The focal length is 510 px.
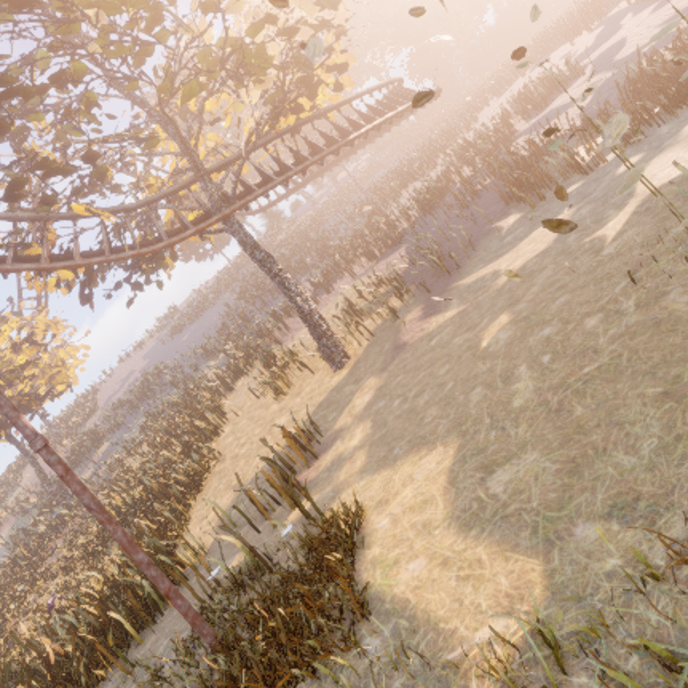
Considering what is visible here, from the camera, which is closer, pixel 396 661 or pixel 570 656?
pixel 570 656

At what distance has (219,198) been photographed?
16.9m

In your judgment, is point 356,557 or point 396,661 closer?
point 396,661

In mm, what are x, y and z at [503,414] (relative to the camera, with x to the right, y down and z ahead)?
(2137, 893, 7061)

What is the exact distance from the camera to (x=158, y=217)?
1730 cm

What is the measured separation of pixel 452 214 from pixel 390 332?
7553 mm

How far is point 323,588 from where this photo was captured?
20.6 feet

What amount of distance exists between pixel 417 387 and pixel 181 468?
12255mm

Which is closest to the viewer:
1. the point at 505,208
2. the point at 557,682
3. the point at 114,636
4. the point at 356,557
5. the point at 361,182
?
the point at 557,682

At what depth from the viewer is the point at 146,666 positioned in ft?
30.3

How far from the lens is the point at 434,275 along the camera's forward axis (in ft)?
57.4

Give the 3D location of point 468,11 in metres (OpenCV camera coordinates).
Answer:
(17.09, -45.56, 64.90)

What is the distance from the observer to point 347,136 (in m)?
20.7

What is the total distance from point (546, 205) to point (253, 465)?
12.1 metres

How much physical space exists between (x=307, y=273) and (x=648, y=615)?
1355 inches

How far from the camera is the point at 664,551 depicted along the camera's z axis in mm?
3968

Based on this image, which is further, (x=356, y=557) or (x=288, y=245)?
(x=288, y=245)

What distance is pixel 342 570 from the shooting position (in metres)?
6.21

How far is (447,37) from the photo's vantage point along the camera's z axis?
6.62m

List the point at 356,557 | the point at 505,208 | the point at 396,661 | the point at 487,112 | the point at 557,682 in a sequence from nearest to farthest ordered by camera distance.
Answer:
1. the point at 557,682
2. the point at 396,661
3. the point at 356,557
4. the point at 505,208
5. the point at 487,112

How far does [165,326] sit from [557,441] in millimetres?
64430

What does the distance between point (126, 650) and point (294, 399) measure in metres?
8.91

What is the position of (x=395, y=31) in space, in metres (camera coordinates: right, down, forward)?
(7.13, -43.64, 66.15)
